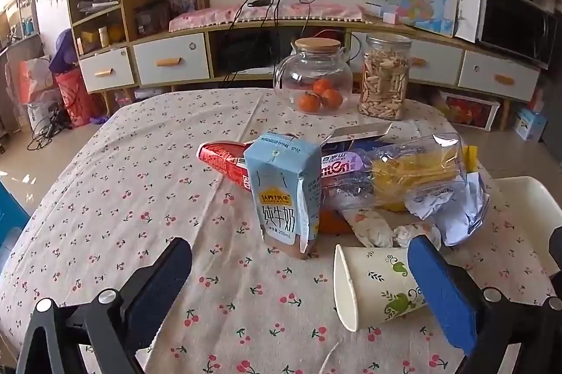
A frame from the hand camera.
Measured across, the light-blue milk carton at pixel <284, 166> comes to 5.7 centimetres.
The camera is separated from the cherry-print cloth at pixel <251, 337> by 18.5 centimetres.
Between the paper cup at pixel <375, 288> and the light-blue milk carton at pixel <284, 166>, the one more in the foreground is the paper cup.
